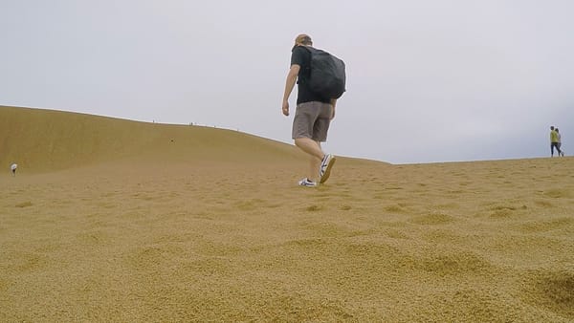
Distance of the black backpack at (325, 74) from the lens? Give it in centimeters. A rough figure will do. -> 493 centimeters
